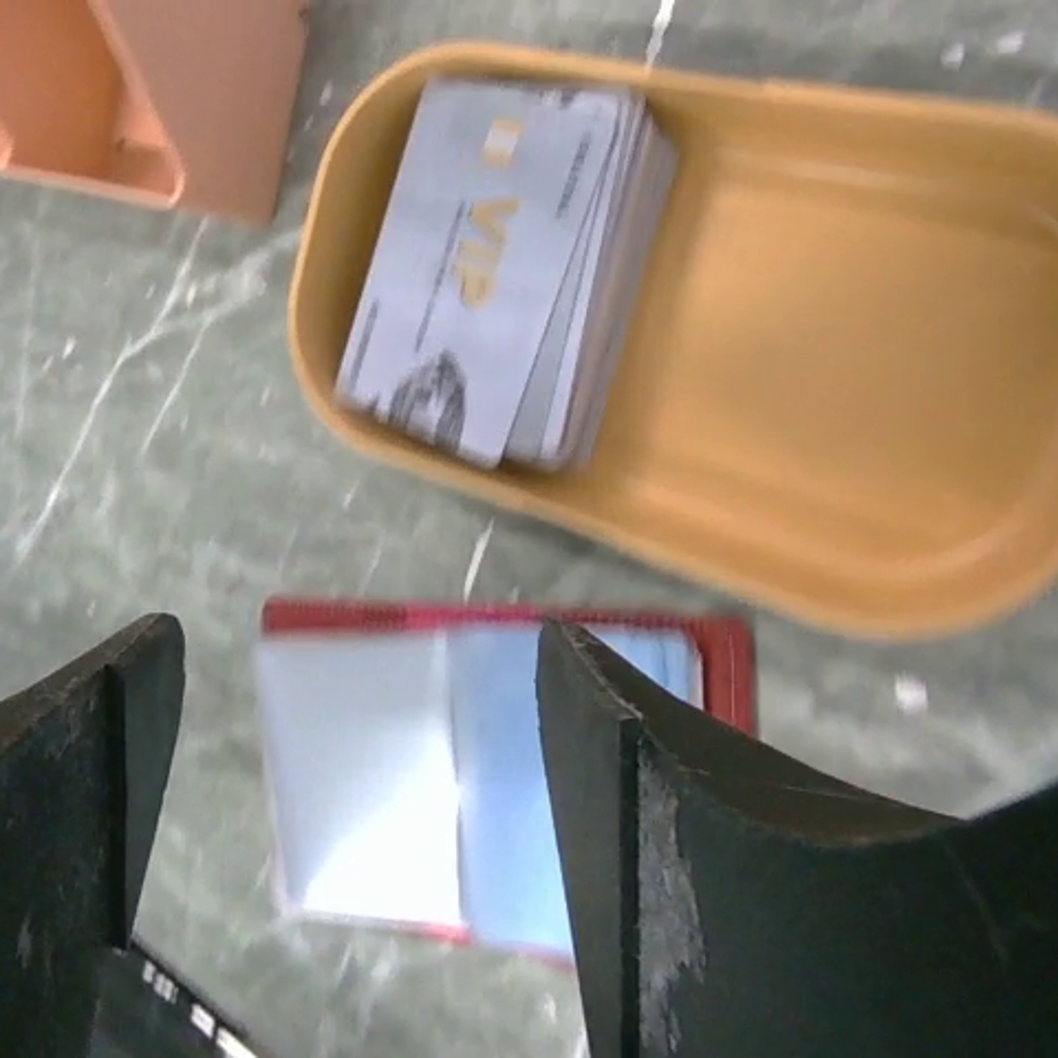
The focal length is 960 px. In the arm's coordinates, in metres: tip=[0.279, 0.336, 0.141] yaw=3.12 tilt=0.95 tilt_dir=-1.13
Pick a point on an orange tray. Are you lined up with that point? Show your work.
Orange tray: at (895, 353)
Spot straight below the gripper: (635, 568)
Gap right in the image ~ 0.063 m
Gap up in the image ~ 0.053 m
Image right, in the arm's axes = (cos(yaw), sin(yaw)) = (cos(3.12), sin(3.12)) = (-1.000, 0.022)
Image up, in the arm's axes = (-sin(yaw), cos(yaw)) = (-0.022, -1.000)
Move = gap right * image right + gap up * image up = 0.063 * (-1.000, 0.022) + 0.053 * (-0.022, -1.000) = (-0.064, -0.052) m
Goal = tip + move = (0.279, 0.336) + (-0.064, -0.052) = (0.215, 0.284) m
Length of the move = sqrt((-0.064)**2 + (-0.052)**2) = 0.082 m
Lined up (within 0.02 m)? 0.082 >= 0.02, so no
